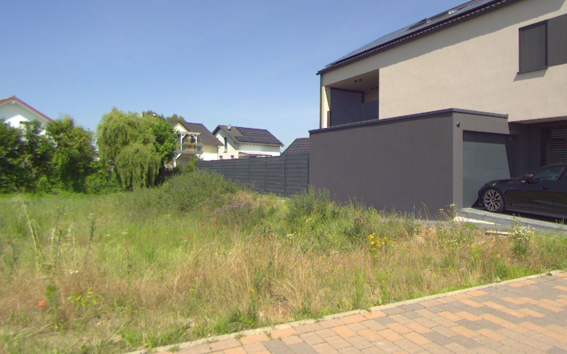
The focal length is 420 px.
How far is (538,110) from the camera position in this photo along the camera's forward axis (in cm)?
1165

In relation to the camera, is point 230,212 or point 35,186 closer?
point 230,212

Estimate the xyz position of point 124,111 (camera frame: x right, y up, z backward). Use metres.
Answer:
(-13.51, 5.40, -37.68)

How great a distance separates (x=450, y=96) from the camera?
47.8 ft

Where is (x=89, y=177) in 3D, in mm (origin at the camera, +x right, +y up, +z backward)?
(-15869, 19, -36783)

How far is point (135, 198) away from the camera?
26918mm

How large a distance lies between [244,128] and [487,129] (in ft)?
204

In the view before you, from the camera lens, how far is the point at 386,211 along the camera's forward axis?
12425 millimetres

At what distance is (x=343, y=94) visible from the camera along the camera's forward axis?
76.7 feet

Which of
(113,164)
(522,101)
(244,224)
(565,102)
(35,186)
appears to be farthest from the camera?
(113,164)

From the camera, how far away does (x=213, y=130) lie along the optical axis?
7297 cm

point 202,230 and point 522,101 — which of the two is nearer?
point 522,101

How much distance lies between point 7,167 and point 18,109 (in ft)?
52.7

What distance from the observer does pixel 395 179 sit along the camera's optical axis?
1375cm

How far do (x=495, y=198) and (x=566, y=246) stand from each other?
5.32 meters

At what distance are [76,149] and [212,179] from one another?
15.6 m

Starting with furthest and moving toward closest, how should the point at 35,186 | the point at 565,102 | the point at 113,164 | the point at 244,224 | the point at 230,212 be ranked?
the point at 113,164 → the point at 35,186 → the point at 230,212 → the point at 244,224 → the point at 565,102

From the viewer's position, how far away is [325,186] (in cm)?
1569

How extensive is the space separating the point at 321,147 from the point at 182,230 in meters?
6.45

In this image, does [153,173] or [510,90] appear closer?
[510,90]

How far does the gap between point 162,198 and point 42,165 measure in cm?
1505

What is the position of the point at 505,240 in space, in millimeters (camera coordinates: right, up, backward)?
(4120, -1143, -7517)

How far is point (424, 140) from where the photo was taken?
1247cm
